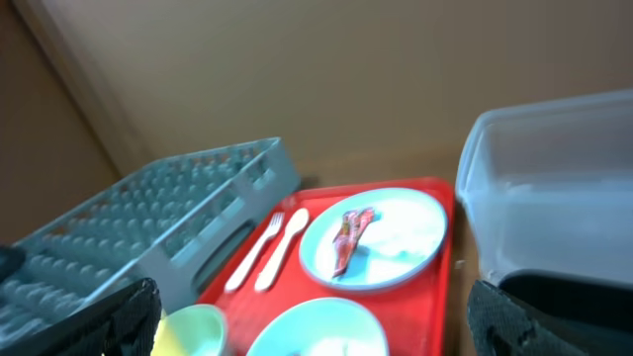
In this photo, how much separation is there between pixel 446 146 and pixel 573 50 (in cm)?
21.4

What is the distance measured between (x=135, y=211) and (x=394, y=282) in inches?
24.85

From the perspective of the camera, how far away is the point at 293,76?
2.123ft

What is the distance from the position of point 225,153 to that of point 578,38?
653 mm

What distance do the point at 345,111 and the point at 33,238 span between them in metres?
0.706

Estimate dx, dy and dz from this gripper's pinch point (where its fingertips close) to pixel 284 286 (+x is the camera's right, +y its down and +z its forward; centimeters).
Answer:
(-3.6, 10.0, 30.0)

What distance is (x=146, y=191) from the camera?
803 mm

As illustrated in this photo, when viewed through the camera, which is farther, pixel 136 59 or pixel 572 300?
pixel 136 59

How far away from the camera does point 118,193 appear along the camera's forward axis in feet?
2.638

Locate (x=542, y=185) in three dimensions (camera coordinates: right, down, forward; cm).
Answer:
(27.4, 1.0, 38.0)

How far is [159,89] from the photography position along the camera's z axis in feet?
2.751

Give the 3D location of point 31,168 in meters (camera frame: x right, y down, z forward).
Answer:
(-0.716, -0.021, 0.805)

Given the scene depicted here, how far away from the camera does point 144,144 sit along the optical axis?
0.998 metres

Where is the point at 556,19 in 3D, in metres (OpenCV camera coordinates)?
(0.327, -0.212, 0.427)

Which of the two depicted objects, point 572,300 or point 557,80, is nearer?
point 572,300

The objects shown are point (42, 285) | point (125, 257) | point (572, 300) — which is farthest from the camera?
point (42, 285)

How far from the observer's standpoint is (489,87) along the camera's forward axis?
505mm

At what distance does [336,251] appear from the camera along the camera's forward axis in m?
0.402

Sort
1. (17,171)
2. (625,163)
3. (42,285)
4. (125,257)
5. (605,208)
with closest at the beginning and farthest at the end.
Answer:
(605,208), (625,163), (125,257), (42,285), (17,171)

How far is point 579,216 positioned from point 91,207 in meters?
0.895

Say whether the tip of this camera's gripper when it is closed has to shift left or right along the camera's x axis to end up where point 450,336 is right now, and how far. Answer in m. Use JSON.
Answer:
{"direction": "right", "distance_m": 0.116}

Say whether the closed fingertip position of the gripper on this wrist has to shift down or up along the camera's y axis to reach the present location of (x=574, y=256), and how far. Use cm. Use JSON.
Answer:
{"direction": "down", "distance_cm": 2.7}

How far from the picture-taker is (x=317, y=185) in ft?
2.028

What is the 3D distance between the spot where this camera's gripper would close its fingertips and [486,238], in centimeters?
24.3

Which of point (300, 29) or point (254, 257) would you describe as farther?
point (300, 29)

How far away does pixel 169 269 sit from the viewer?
0.415 meters

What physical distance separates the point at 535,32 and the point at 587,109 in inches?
7.15
